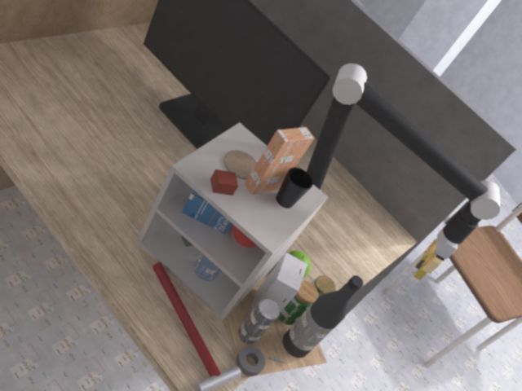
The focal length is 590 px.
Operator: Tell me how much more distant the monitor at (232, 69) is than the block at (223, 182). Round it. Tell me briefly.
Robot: Around 0.4 m, I think.
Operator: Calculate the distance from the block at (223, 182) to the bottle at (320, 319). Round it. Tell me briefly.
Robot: Close to 0.4 m.
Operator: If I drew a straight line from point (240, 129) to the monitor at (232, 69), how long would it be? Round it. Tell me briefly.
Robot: About 0.3 m, straight-line.
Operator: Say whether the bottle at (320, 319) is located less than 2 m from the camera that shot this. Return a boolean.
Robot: true
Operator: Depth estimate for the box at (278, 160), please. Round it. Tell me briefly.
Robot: Looks like 1.3 m.
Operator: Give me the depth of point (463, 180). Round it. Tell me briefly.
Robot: 1.4 m.
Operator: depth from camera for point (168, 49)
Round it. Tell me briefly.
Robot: Somewhere near 1.8 m.
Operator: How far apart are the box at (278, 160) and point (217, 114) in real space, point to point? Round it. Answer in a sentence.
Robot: That's roughly 0.6 m.
